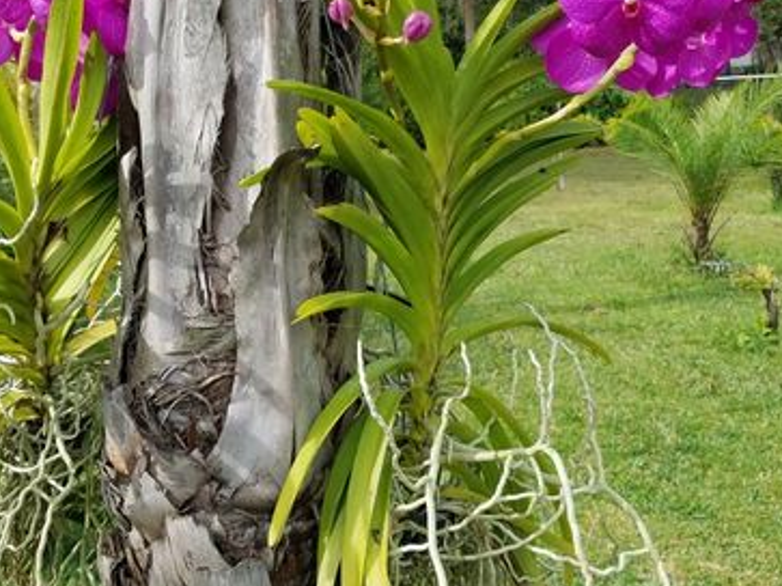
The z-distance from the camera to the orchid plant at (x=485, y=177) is 199 centimeters.
